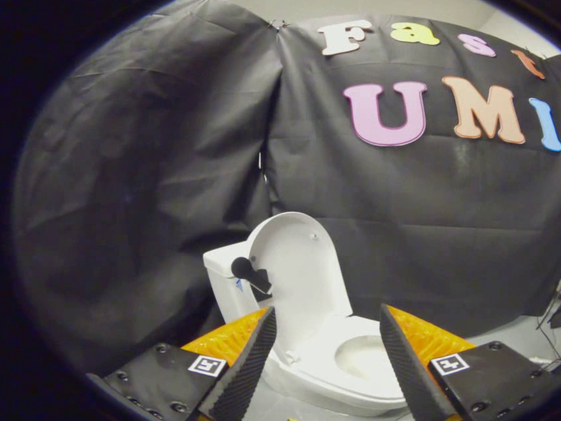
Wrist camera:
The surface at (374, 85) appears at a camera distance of 66 cm.
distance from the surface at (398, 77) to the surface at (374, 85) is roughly 11 cm
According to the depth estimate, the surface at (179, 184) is 63 cm from the camera.
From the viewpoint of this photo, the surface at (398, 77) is 60 cm away.
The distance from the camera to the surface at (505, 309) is 43 cm.
